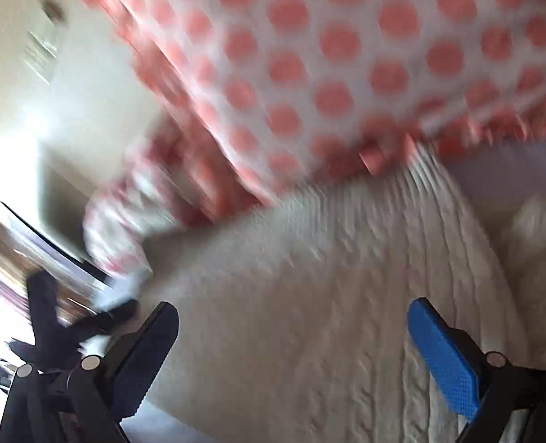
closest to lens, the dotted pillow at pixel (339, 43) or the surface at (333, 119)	The dotted pillow at pixel (339, 43).
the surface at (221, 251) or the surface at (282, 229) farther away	The surface at (221, 251).
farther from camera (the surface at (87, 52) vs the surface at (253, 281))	The surface at (87, 52).
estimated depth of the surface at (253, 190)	29.7 centimeters.
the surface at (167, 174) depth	31.3 centimeters.
